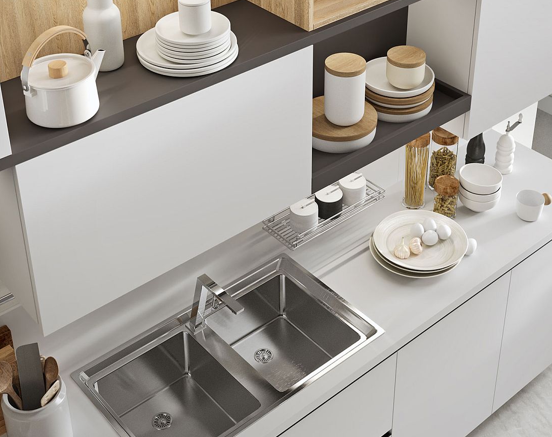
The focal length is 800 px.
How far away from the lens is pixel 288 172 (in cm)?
201

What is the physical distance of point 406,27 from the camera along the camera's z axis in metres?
2.50

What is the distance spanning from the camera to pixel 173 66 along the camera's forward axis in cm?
168

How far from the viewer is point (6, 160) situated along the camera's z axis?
1469mm

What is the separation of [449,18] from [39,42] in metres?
1.25

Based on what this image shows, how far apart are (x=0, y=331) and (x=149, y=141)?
71 centimetres

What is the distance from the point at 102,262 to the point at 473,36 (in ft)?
3.99

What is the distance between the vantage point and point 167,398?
2259mm

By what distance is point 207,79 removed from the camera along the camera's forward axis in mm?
1685

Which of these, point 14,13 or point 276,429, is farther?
point 276,429

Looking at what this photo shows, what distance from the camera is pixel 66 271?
1.70 meters

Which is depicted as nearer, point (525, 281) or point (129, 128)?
point (129, 128)

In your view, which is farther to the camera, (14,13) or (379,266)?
(379,266)

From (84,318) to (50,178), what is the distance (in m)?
0.78

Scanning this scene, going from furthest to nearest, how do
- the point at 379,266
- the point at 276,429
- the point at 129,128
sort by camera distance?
1. the point at 379,266
2. the point at 276,429
3. the point at 129,128

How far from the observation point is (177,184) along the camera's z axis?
5.86 ft

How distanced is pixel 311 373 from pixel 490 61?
3.40 ft

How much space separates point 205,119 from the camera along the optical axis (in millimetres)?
1752

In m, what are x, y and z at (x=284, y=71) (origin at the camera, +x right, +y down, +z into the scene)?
(0.02, -0.34, 1.84)

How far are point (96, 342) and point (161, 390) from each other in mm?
233

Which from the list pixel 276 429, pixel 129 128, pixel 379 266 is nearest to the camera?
pixel 129 128

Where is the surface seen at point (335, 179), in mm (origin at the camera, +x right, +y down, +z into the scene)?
(161, -105, 2145)

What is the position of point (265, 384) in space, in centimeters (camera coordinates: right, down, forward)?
(-3, 44, 214)
